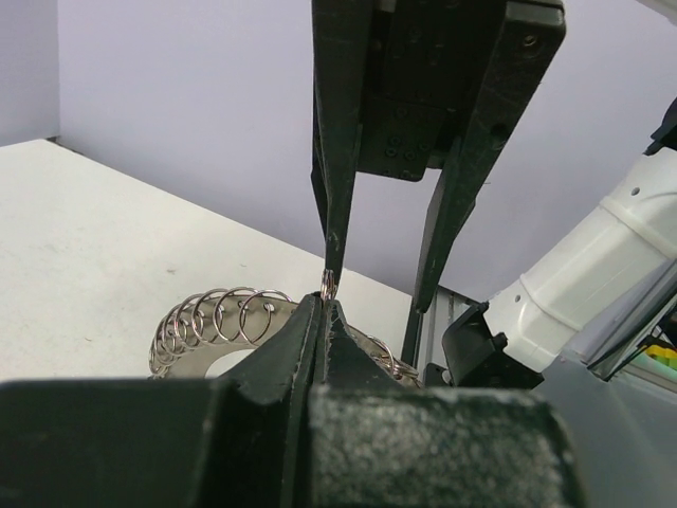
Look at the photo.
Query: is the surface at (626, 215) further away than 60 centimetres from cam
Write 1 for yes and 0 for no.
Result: 0
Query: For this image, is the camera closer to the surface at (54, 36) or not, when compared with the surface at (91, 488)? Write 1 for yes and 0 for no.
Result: 0
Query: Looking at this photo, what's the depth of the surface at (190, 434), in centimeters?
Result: Roughly 3 centimetres
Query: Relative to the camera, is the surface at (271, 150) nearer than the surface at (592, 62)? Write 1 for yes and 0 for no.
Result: 0
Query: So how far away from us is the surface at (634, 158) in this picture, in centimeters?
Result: Roughly 55 centimetres
